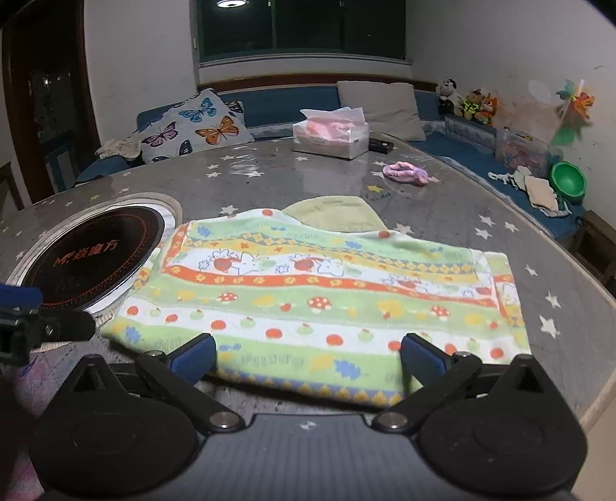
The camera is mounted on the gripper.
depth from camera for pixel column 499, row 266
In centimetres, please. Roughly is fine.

22 cm

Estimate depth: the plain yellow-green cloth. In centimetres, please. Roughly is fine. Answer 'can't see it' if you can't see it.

28 cm

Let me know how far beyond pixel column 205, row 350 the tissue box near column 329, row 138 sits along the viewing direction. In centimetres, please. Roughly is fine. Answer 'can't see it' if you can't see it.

35 cm

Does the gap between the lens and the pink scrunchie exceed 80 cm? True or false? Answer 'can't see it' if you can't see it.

false

